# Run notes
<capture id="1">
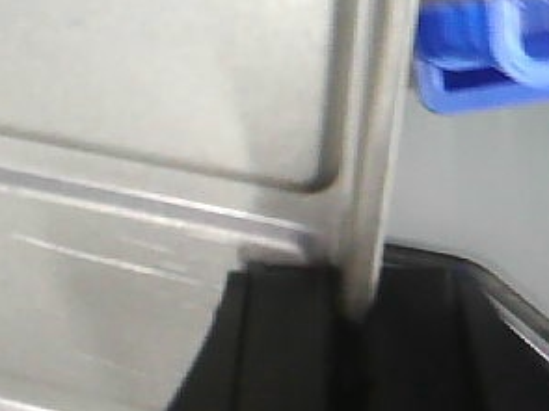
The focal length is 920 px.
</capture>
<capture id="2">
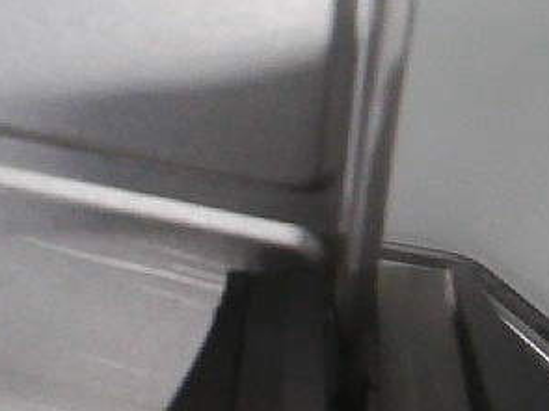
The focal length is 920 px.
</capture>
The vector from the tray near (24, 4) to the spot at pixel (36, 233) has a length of 3.4 centimeters.
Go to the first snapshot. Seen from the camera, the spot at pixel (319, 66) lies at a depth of 12.7 centimeters.
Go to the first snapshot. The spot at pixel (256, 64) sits 12.8 centimeters from the camera.
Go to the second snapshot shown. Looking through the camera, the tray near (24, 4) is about 12.9 centimeters away.
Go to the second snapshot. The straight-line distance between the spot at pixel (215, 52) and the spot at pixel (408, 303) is 4.2 centimeters.
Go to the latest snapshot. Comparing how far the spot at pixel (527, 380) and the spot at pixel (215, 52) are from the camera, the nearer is the spot at pixel (527, 380).
